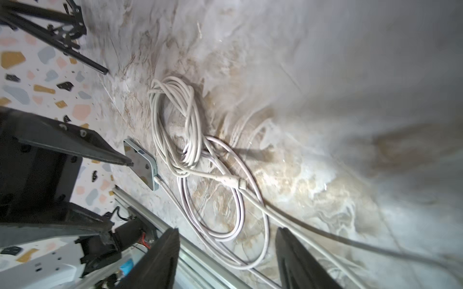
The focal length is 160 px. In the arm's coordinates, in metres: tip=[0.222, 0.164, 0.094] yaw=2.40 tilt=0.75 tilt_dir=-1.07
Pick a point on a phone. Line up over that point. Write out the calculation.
Phone: at (143, 167)
Going straight down, the gripper lands at: (284, 186)
Error right in the picture ≈ -0.309 m
Error up in the picture ≈ -0.064 m, after correcting for the viewing angle (in raw pixels, the point is above the landing spot)
Picture right, in the arm's axes = (cos(yaw), sin(yaw)) = (cos(2.40), sin(2.40)) = (-0.737, 0.675)
Picture up, in the arm's axes = (-sin(yaw), cos(yaw)) = (-0.675, -0.737)
Move = error right * picture right + error up * picture up = -0.309 * (-0.737, 0.675) + (-0.064) * (-0.675, -0.737) = (0.271, -0.161) m
New position = tip + move = (0.222, 0.164) + (0.271, -0.161) = (0.493, 0.003) m
Length of the move = sqrt(0.271^2 + (-0.161)^2) = 0.315 m
Lined up before the move (within 0.02 m)? 0.315 >= 0.02, so no
